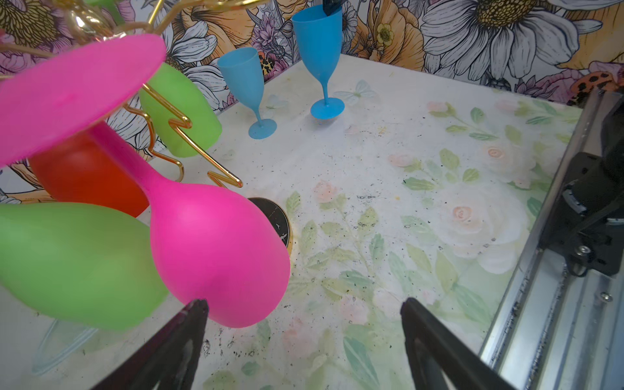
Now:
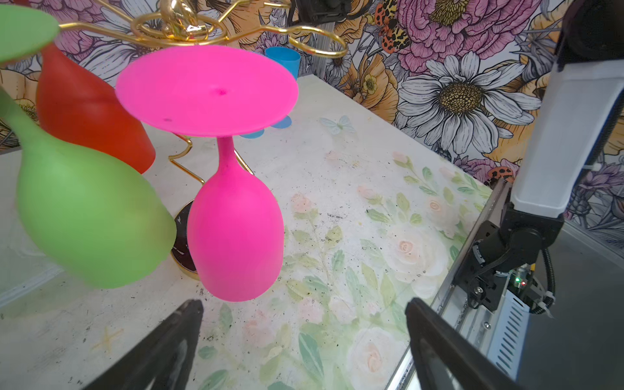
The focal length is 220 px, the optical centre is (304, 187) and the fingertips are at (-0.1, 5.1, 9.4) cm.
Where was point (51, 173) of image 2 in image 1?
[9, 240]
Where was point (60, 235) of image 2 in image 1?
[45, 295]
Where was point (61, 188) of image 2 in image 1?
[22, 252]
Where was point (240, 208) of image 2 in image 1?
[187, 226]
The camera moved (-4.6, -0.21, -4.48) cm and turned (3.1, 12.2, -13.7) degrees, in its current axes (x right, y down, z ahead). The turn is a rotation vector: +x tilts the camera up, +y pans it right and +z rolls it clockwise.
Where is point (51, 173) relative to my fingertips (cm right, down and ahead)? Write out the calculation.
In image 1: (9, 240)
Lens distortion: small
Without the rotation = (9, 240) rotated by (-3.1, -12.2, 13.7) degrees = (-192, 167)
Disparity in x = -192 − 51 = -243 px
Pixels from centre = -192 − 304 = -496 px
Depth = (focal length × move right − pixels from centre × move ahead) ÷ disparity = (220 × (-4.6) − (-496) × (-4.48)) ÷ (-243) = (-1012 − 2222.08) ÷ (-243) = -3234.08 ÷ (-243) = 13.3 cm
Right of the camera = (x − centre x) × depth ÷ focal length = (51 − 304) × 13.3 ÷ 220 = -15.3 cm
Down from the camera = (y − centre y) × depth ÷ focal length = (173 − 187) × 13.3 ÷ 220 = -0.8 cm
Offset = (right, down, depth) − fingertips = (-15.3, -0.8, 13.3) − (-0.1, 5.1, 9.4) = (-15.2, -5.9, 3.9) cm
Would the fingertips close on that exact spot? no
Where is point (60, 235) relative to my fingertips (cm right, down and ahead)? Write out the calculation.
In image 1: (45, 295)
Lens distortion: small
Without the rotation = (45, 295) rotated by (-3.1, -12.2, 13.7) degrees = (-151, 257)
Disparity in x = -151 − 60 = -211 px
Pixels from centre = -151 − 304 = -455 px
Depth = (focal length × move right − pixels from centre × move ahead) ÷ disparity = (220 × (-4.6) − (-455) × (-4.48)) ÷ (-211) = (-1012 − 2038.4) ÷ (-211) = -3050.4 ÷ (-211) = 14.5 cm
Right of the camera ≈ -16.1 cm
Down from the camera ≈ 3.0 cm
Offset = (right, down, depth) − fingertips = (-16.1, 3.0, 14.5) − (-0.1, 5.1, 9.4) = (-16.0, -2.1, 5.1) cm
Would the fingertips close on that exact spot? no
